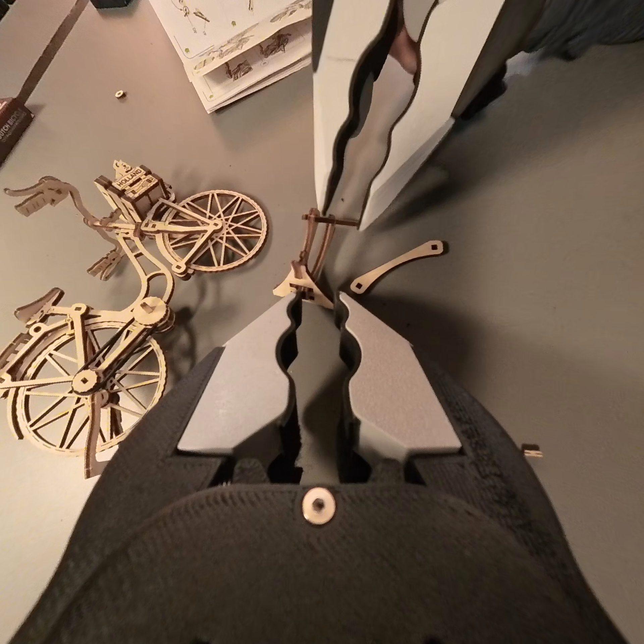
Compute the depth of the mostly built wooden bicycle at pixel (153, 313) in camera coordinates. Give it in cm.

Estimated at 14.4 centimetres.

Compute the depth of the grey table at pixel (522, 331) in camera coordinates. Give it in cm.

Estimated at 13.2 centimetres.

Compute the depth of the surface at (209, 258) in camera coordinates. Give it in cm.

Estimated at 18.4 centimetres.

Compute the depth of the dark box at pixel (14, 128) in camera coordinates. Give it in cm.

Estimated at 28.1 centimetres.

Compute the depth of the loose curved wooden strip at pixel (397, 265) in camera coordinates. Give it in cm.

Estimated at 15.4 centimetres.

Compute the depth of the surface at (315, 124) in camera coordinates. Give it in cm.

Estimated at 14.2 centimetres.

